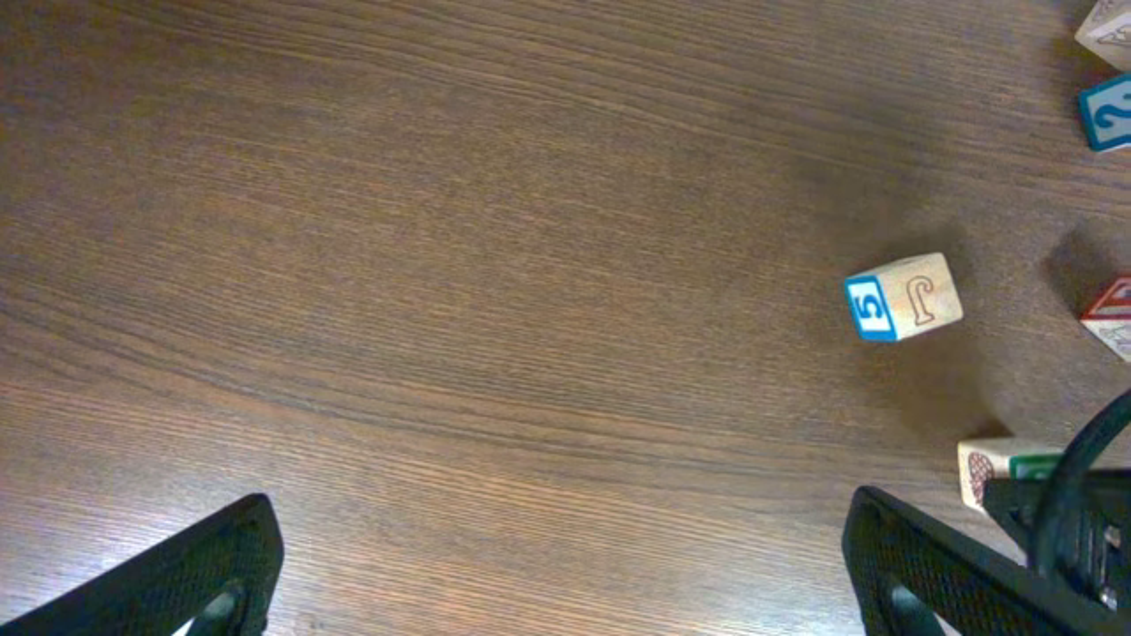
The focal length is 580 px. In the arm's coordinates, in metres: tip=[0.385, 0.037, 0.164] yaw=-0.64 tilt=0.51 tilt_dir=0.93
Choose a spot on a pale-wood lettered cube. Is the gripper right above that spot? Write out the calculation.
Pale-wood lettered cube: at (905, 302)
Where the gripper would land: (562, 412)
Gap right in the picture ≈ 0.144 m
Gap up in the picture ≈ 0.050 m
Picture right, in the arm's axes = (cos(yaw), sin(yaw)) = (cos(-0.64), sin(-0.64)) = (0.802, -0.597)
Picture up, in the arm's axes = (-sin(yaw), cos(yaw)) = (0.597, 0.802)
Move = gap right * picture right + gap up * picture up = 0.144 * (0.802, -0.597) + 0.050 * (0.597, 0.802) = (0.145, -0.046) m
Goal = tip + move = (0.385, 0.037) + (0.145, -0.046) = (0.530, -0.009) m
Length of the move = sqrt(0.145^2 + (-0.046)^2) = 0.152 m
Lined up (within 0.02 m)? 0.152 >= 0.02, so no
